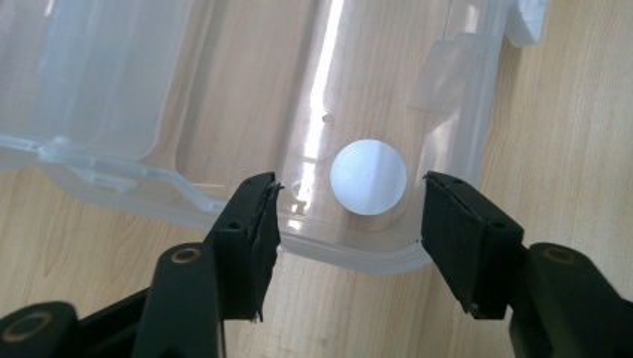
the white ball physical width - 52 millimeters
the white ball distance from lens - 223 millimeters
